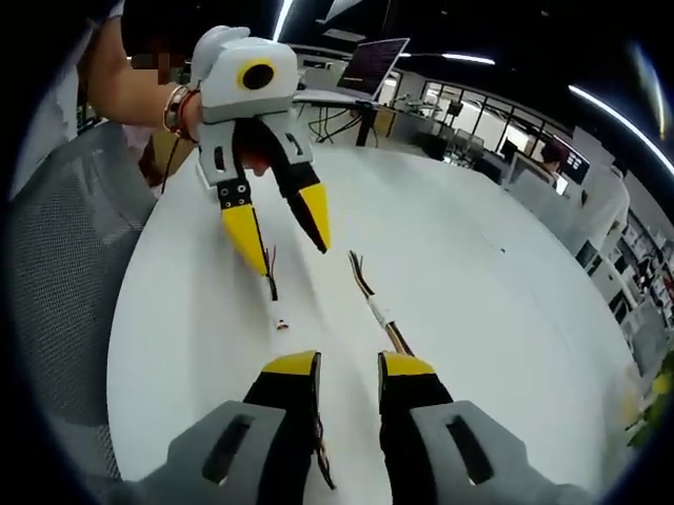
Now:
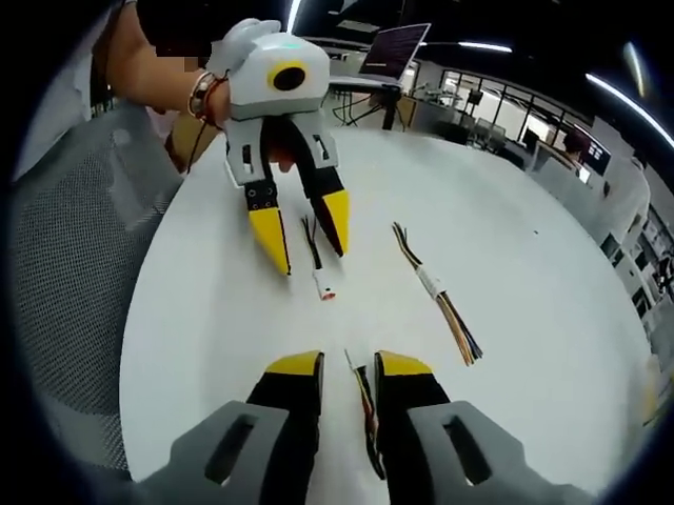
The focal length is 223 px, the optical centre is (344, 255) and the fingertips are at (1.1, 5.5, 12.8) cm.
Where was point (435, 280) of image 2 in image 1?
[384, 310]
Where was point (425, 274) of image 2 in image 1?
[375, 305]
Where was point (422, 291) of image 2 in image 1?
[372, 321]
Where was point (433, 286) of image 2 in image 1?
[382, 316]
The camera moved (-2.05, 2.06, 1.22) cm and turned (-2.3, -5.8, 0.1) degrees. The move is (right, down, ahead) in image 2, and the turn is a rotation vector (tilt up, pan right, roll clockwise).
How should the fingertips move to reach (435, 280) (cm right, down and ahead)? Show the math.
Match in image 1: (384, 310)
Lens distortion: too large to triangulate
Depth ≈ 18.0 cm
Right of the camera ≈ 7.8 cm
Down from the camera ≈ 2.2 cm
Offset = (right, down, depth) - fingertips = (7.8, 2.2, 18.0) - (1.1, 5.5, 12.8) = (6.7, -3.3, 5.2) cm
Is that point where the fingertips would close? no
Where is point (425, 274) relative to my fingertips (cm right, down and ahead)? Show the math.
Match in image 1: (375, 305)
Lens distortion: too large to triangulate
Depth ≈ 18.7 cm
Right of the camera ≈ 7.2 cm
Down from the camera ≈ 1.7 cm
Offset = (right, down, depth) - fingertips = (7.2, 1.7, 18.7) - (1.1, 5.5, 12.8) = (6.1, -3.8, 5.9) cm
Is that point where the fingertips would close? no
